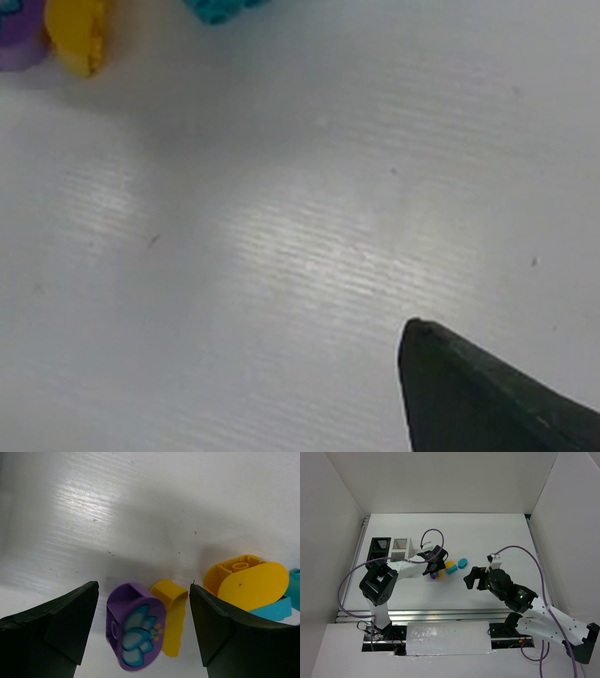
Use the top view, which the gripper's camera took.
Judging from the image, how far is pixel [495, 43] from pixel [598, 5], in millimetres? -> I get 36 mm.
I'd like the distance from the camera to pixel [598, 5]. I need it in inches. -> Its depth is about 12.8 in.
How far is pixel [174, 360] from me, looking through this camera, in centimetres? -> 34.7 cm, roughly.
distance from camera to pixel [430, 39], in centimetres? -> Estimated at 34.0 cm.
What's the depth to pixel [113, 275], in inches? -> Looks like 14.2 in.
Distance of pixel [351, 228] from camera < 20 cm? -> No
